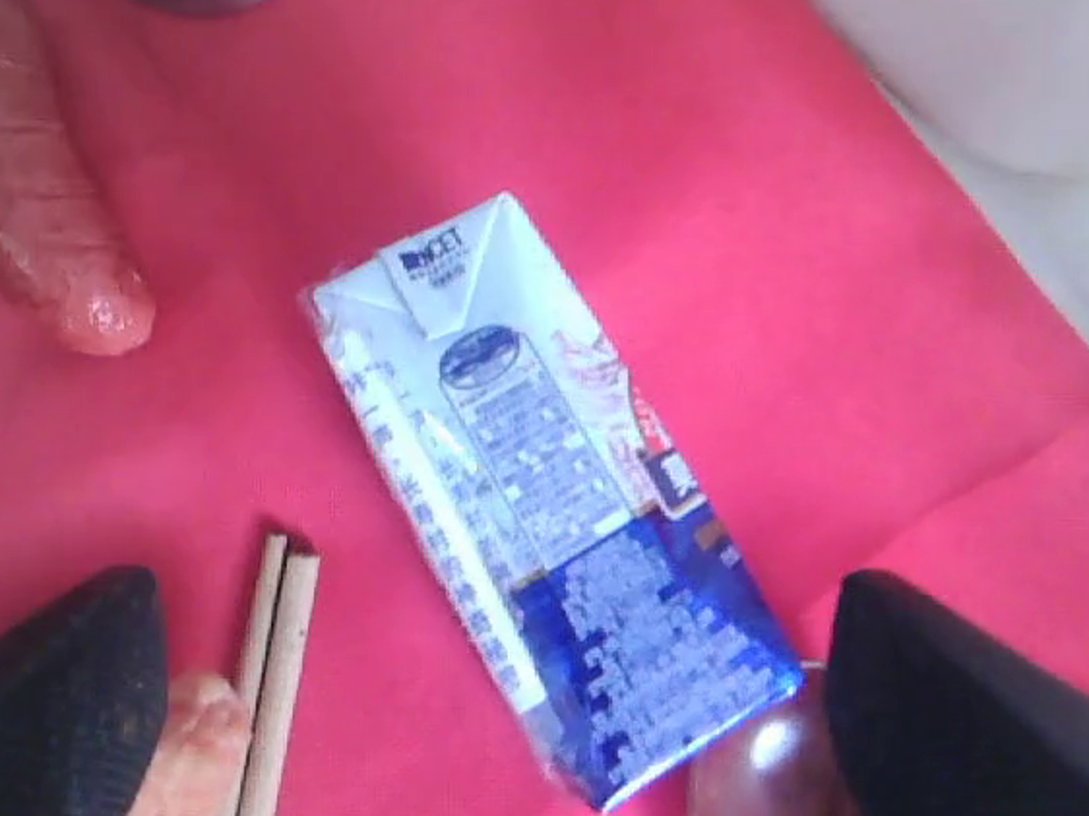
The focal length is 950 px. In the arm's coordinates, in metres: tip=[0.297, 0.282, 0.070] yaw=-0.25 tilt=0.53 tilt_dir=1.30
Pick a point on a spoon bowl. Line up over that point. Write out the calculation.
Spoon bowl: at (779, 805)
Spot straight below the gripper: (493, 615)
Error right in the picture ~ 0.059 m
Error up in the picture ~ -0.038 m
Picture right, in the arm's axes = (cos(yaw), sin(yaw)) = (cos(-0.25), sin(-0.25)) = (0.969, -0.247)
Picture up, in the arm's axes = (-sin(yaw), cos(yaw)) = (0.247, 0.969)
Move = error right * picture right + error up * picture up = 0.059 * (0.969, -0.247) + (-0.038) * (0.247, 0.969) = (0.048, -0.051) m
New position = tip + move = (0.297, 0.282) + (0.048, -0.051) = (0.345, 0.231) m
Length of the move = sqrt(0.048**2 + (-0.051)**2) = 0.070 m
Lined up before the move (within 0.02 m)? 0.070 >= 0.02, so no
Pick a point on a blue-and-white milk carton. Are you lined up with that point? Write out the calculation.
Blue-and-white milk carton: at (537, 489)
Spot straight below the gripper: (493, 615)
Error right in the picture ~ 0.007 m
Error up in the picture ~ 0.021 m
Picture right, in the arm's axes = (cos(yaw), sin(yaw)) = (cos(-0.25), sin(-0.25)) = (0.969, -0.247)
Picture up, in the arm's axes = (-sin(yaw), cos(yaw)) = (0.247, 0.969)
Move = error right * picture right + error up * picture up = 0.007 * (0.969, -0.247) + 0.021 * (0.247, 0.969) = (0.012, 0.019) m
New position = tip + move = (0.297, 0.282) + (0.012, 0.019) = (0.309, 0.301) m
Length of the move = sqrt(0.012**2 + 0.019**2) = 0.022 m
Lined up (within 0.02 m)? 0.022 >= 0.02, so no
